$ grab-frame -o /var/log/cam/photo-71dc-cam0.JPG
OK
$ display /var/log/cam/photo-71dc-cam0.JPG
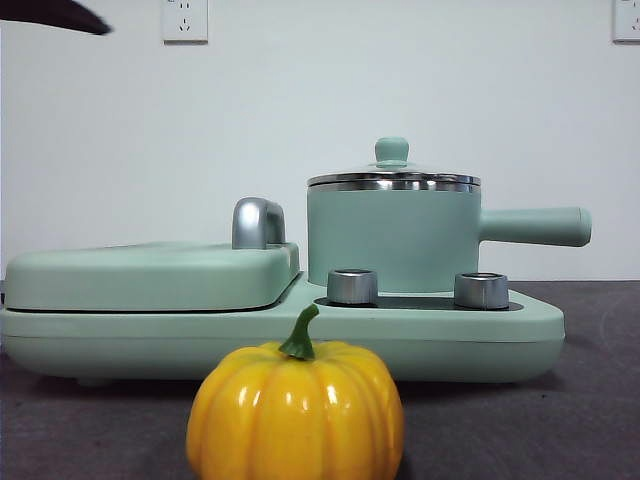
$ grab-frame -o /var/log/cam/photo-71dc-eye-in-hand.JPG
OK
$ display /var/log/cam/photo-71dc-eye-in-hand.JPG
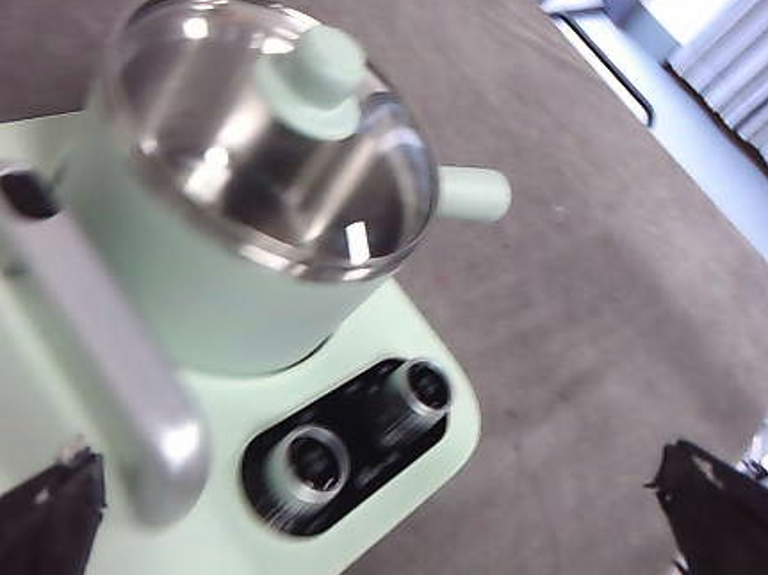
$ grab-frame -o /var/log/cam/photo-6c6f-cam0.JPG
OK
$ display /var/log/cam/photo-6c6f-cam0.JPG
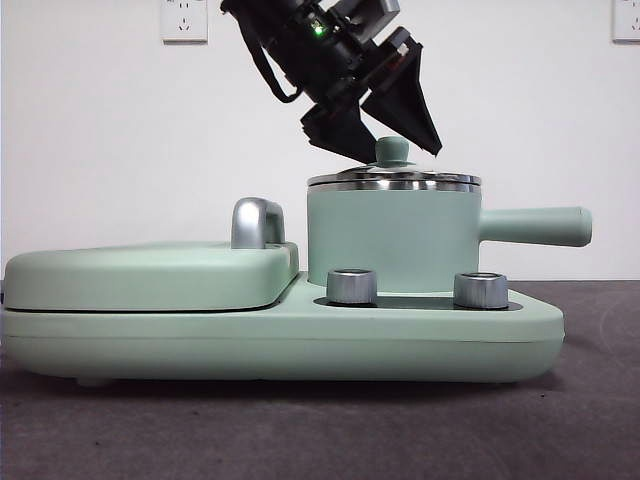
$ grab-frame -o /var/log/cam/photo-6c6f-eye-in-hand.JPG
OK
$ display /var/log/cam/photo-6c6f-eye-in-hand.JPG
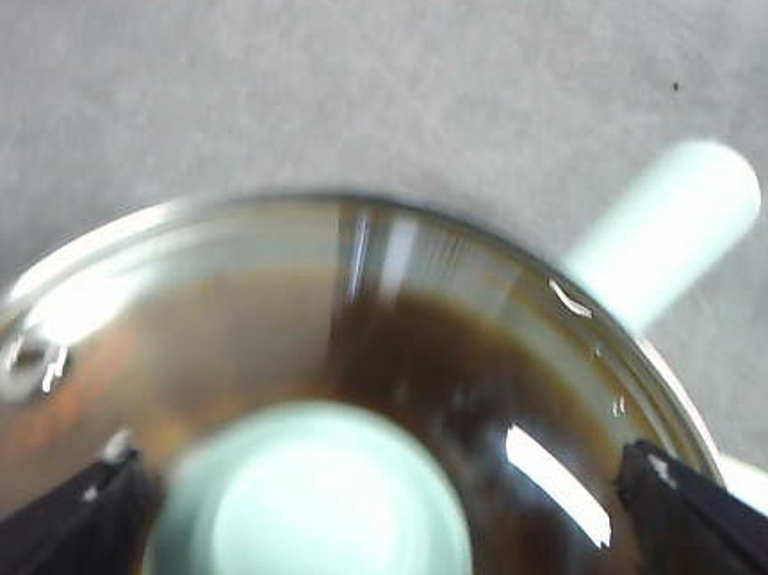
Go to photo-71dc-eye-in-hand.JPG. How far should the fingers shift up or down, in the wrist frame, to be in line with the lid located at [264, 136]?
0.2 inches up

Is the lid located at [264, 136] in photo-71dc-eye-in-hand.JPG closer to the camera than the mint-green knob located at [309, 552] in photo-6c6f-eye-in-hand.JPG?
no

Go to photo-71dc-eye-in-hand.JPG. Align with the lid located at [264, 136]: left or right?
left

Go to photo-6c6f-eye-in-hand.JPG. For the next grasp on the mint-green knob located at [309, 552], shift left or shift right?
left

